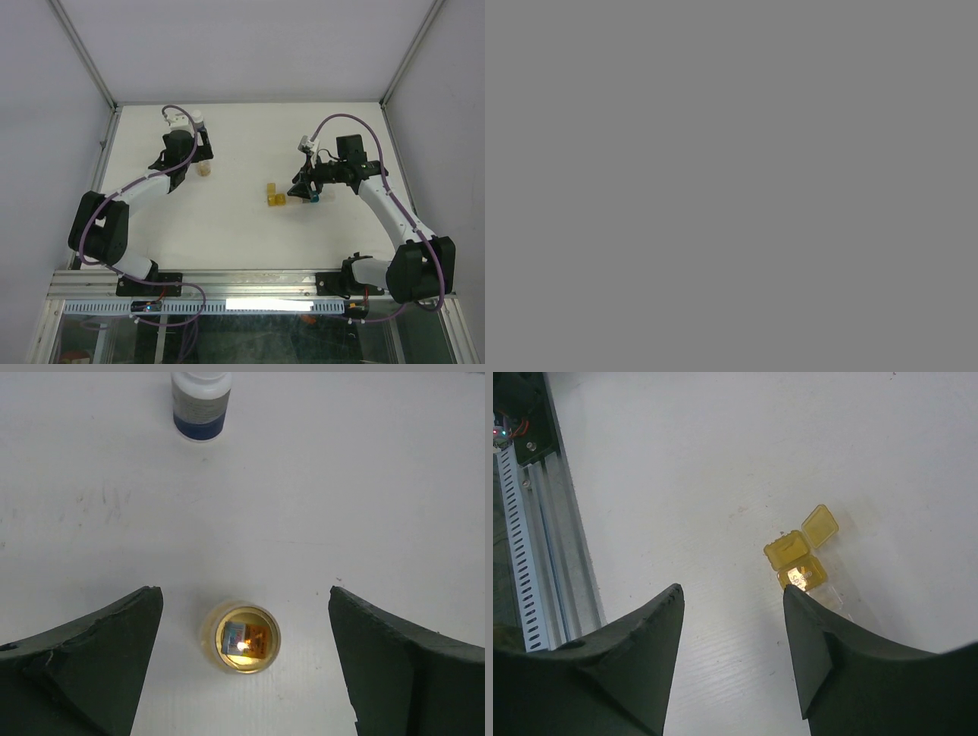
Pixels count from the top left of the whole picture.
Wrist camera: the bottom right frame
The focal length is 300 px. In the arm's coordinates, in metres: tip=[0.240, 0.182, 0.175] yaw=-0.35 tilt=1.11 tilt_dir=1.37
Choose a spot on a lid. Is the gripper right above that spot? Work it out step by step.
Lid: pixel (820, 524)
Going straight down, the gripper lands at: (778, 604)
Error right in the image ≈ 0.045 m
Error up in the image ≈ 0.069 m
Image right, in the arm's axes = (cos(yaw), sin(yaw)) = (cos(-0.35), sin(-0.35)) = (0.939, -0.343)
Image up, in the arm's axes = (-sin(yaw), cos(yaw)) = (0.343, 0.939)
Move = error right × image right + error up × image up = 0.045 × (0.939, -0.343) + 0.069 × (0.343, 0.939) = (0.066, 0.049) m
Goal = tip + move = (0.240, 0.182) + (0.066, 0.049) = (0.306, 0.231) m
Length of the move = √(0.066² + 0.049²) = 0.082 m
Lined up (within 0.02 m)? 0.082 ≥ 0.02, so no
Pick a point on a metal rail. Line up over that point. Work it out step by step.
Metal rail: pixel (538, 523)
Going straight down, the gripper lands at: (778, 604)
Error right in the image ≈ -0.333 m
Error up in the image ≈ 0.114 m
Image right, in the arm's axes = (cos(yaw), sin(yaw)) = (cos(-0.35), sin(-0.35)) = (0.939, -0.343)
Image up, in the arm's axes = (-sin(yaw), cos(yaw)) = (0.343, 0.939)
Move = error right × image right + error up × image up = -0.333 × (0.939, -0.343) + 0.114 × (0.343, 0.939) = (-0.274, 0.221) m
Goal = tip + move = (0.240, 0.182) + (-0.274, 0.221) = (-0.034, 0.403) m
Length of the move = √((-0.274)² + 0.221²) = 0.352 m
Lined up before the move (within 0.02 m)? 0.352 ≥ 0.02, so no
